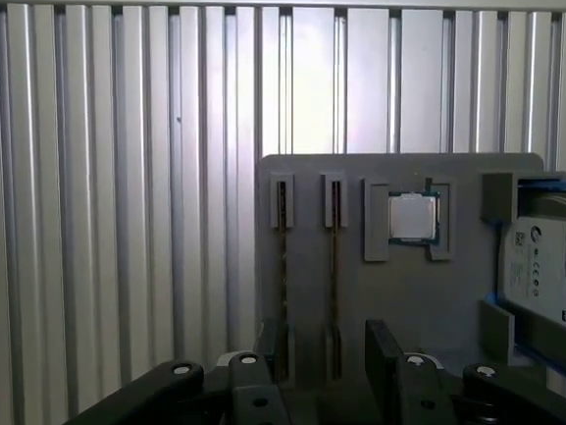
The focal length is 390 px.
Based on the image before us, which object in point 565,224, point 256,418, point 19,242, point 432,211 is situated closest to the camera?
point 256,418

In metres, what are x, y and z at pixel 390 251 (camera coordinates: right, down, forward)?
(0.077, 0.028, 0.275)

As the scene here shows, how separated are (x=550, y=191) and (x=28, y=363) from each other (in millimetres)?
374

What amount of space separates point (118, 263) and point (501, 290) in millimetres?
276

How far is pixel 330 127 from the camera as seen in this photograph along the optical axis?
0.912ft

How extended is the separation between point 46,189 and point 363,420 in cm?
28.5

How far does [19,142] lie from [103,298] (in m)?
0.127

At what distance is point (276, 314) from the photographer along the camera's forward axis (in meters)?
0.278

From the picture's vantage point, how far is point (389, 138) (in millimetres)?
278

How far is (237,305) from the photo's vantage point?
0.943ft

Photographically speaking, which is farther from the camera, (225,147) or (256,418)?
(225,147)

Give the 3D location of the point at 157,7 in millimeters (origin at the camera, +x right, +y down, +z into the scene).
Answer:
(-88, -145, 273)

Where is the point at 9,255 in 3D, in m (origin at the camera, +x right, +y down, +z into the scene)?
(-0.200, 0.032, 0.288)

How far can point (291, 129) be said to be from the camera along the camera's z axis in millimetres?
279

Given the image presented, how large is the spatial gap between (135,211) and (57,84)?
0.346 ft

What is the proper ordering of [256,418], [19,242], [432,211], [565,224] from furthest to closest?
[19,242] > [432,211] > [565,224] > [256,418]

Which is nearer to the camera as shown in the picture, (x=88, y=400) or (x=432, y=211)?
(x=432, y=211)

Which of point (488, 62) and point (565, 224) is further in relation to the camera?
point (488, 62)

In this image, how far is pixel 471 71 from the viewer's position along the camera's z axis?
27.5cm

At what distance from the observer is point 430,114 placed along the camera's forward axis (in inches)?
10.90

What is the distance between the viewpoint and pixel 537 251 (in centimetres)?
22.9

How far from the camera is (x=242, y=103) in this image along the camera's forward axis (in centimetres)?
27.8

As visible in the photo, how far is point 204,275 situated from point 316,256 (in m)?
0.083
